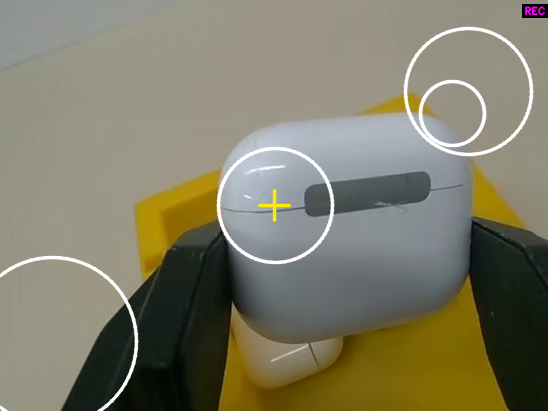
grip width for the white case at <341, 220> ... 4.8 cm
